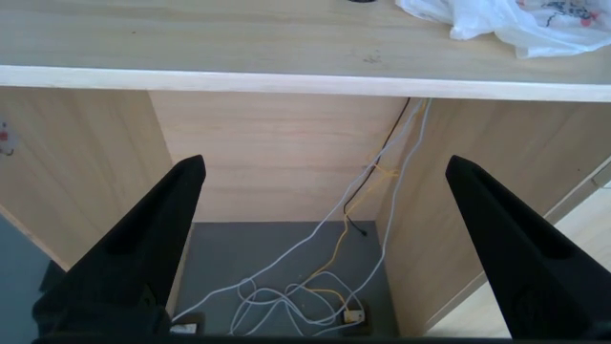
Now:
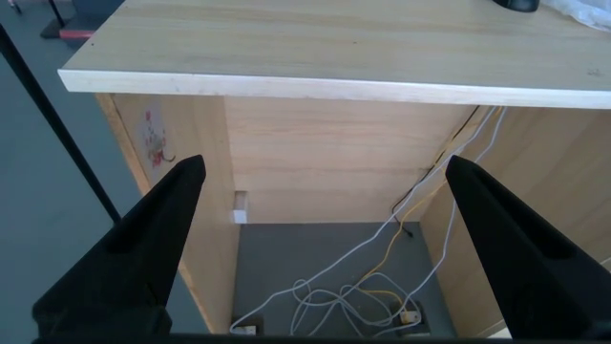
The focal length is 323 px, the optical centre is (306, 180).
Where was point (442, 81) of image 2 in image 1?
[170, 65]
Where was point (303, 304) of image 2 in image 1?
[246, 302]
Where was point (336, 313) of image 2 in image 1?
[279, 312]
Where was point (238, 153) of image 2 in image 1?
[174, 151]
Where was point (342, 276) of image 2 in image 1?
[288, 275]
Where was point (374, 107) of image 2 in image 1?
[302, 104]
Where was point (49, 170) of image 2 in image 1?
hidden
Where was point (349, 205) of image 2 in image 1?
[299, 204]
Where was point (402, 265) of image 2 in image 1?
[351, 264]
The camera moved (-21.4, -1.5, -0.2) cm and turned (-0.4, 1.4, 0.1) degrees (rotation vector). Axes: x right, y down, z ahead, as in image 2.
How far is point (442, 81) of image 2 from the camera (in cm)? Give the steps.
Same point in image 1: (170, 65)
Lens distortion: small
Corrected for the turn = (170, 65) rotated by (0.4, -1.4, -0.1) degrees = (160, 61)
Shift in x = 160 - 442 = -282 px
Pixels from centre = 160 - 306 = -146 px
Depth = (focal length * move right - pixels from centre * move ahead) / shift = (323 * (-21.4) - (-146) * (-0.2)) / (-282) = (-6912.2 - 29.2) / (-282) = -6941.4 / (-282) = 24.6 cm
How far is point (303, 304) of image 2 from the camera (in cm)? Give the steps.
Same point in image 1: (246, 302)
Lens distortion: small
Corrected for the turn = (246, 302) rotated by (0.4, -1.4, -0.1) degrees = (238, 300)
Shift in x = 238 - 303 = -65 px
Pixels from centre = 238 - 306 = -68 px
Depth = (focal length * move right - pixels from centre * move ahead) / shift = (323 * (-21.4) - (-68) * (-0.2)) / (-65) = (-6912.2 - 13.6) / (-65) = -6925.8 / (-65) = 106.6 cm
